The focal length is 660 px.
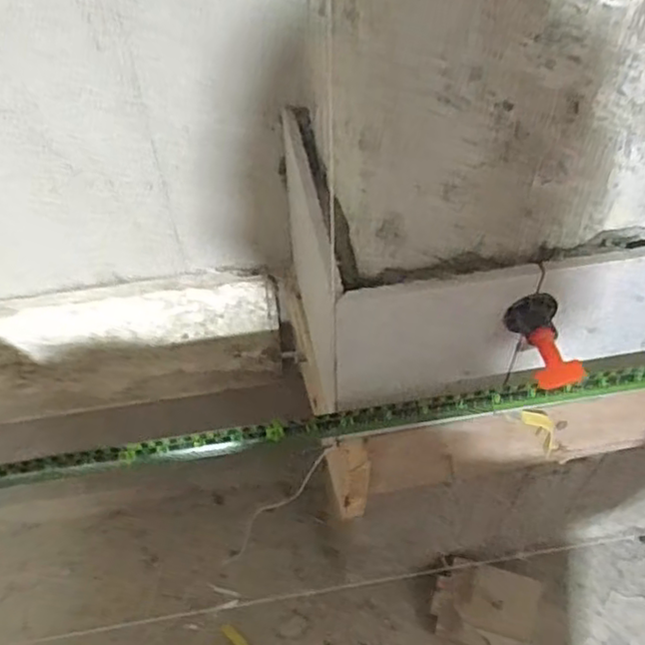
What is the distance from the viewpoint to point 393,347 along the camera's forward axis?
42.0cm

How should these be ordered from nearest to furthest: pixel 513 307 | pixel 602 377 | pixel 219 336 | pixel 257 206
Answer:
pixel 513 307, pixel 602 377, pixel 257 206, pixel 219 336

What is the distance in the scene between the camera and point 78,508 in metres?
0.85

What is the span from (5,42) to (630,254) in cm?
40.8

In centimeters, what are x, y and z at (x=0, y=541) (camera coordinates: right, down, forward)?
(-43.6, 29.8, 84.9)

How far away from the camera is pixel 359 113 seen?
1.121 ft

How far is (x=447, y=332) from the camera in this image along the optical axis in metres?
0.42

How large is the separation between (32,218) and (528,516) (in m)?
0.57

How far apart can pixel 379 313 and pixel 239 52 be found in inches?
8.52

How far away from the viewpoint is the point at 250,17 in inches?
18.60

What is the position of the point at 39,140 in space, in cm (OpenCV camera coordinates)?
(-20.5, -12.7, 50.3)

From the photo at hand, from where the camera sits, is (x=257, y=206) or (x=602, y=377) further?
(x=257, y=206)

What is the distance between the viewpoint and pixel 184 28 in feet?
1.54

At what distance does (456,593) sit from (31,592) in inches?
20.95

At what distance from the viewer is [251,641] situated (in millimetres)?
731

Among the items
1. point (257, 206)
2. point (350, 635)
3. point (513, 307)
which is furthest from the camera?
point (350, 635)

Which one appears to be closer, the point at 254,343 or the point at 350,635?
the point at 254,343

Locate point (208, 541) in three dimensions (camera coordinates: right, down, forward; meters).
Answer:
(-0.157, 0.303, 0.869)

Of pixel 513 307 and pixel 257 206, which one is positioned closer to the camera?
pixel 513 307

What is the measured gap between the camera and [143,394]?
0.71 m

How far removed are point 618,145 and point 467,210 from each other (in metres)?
0.08

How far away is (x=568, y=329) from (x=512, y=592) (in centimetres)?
40.7

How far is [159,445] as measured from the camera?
440 millimetres
